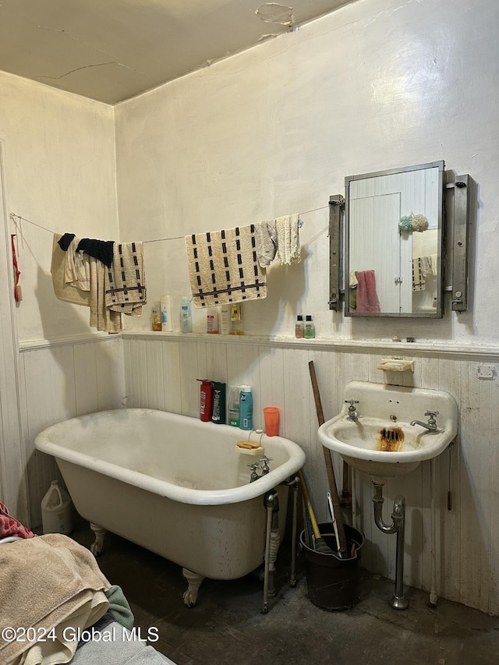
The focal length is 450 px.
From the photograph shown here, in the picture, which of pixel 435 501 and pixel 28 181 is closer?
pixel 435 501

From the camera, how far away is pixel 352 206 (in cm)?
204

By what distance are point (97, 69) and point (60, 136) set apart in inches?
17.9

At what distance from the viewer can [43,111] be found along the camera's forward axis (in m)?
2.62

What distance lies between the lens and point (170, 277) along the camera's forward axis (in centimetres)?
283

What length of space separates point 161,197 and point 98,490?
173cm

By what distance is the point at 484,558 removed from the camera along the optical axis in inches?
72.6

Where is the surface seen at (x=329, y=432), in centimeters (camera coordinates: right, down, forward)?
(33, 42, 188)

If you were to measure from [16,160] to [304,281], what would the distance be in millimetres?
1735

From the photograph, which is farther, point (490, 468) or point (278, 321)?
point (278, 321)

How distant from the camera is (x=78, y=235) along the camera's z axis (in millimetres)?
2844

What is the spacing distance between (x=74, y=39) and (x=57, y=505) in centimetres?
242

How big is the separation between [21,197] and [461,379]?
8.04ft

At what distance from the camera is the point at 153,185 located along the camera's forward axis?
2846mm

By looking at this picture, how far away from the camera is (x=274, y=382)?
7.79 ft

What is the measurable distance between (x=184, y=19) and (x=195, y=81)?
51cm

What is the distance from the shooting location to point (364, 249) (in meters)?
2.03

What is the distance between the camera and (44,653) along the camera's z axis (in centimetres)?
100

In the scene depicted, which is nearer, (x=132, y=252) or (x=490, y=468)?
(x=490, y=468)

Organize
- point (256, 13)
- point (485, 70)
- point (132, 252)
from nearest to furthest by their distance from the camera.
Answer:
point (485, 70) → point (256, 13) → point (132, 252)

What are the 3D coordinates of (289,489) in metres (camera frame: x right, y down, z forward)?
(0.19, 0.75, 2.16)

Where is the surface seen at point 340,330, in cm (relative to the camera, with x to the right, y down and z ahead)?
(43, -1, 215)

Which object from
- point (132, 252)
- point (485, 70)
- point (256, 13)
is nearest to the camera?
point (485, 70)
